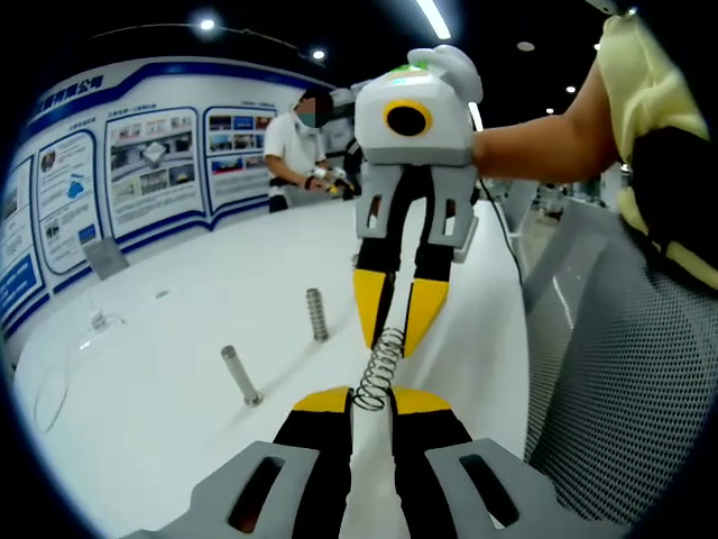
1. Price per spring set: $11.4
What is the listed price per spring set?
$11.4
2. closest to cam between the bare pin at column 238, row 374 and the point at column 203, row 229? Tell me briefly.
Going with the bare pin at column 238, row 374.
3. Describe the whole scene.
Two grippers with yellow-tipped fingers meet at a coil spring over a white table, where a metal pin and a pin with a spring around it also stand. A person in a white top is working at the far end of the table, in front of a wall of blue-and-white display panels. On the right, another person's arm reaches in beside a grey mesh surface.
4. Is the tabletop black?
No, the tabletop is white.
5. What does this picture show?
It shows two yellow-tipped grippers at a coil spring above a white table with metal pins on it, while people work nearby.
